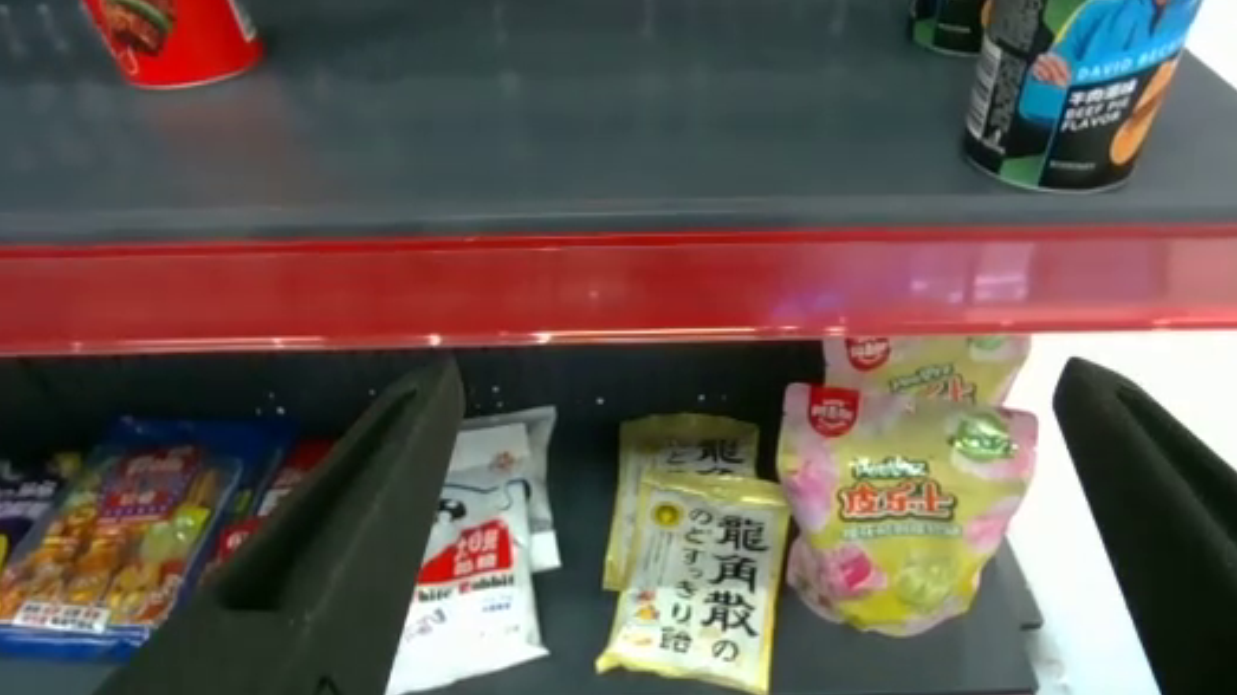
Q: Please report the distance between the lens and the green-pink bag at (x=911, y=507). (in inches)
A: 21.4
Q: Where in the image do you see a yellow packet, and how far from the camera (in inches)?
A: (x=710, y=566), 24.6 inches
